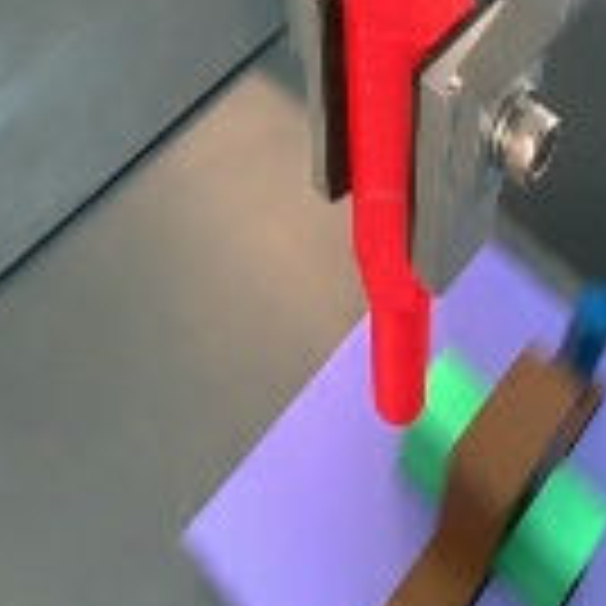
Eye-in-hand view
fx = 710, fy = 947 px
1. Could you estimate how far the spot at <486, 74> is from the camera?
4.4 inches.
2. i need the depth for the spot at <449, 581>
13.4 inches.
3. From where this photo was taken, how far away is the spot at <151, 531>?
17.0 inches.
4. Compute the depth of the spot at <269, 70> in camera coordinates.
23.9 inches.
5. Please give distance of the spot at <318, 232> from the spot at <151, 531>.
7.9 inches.
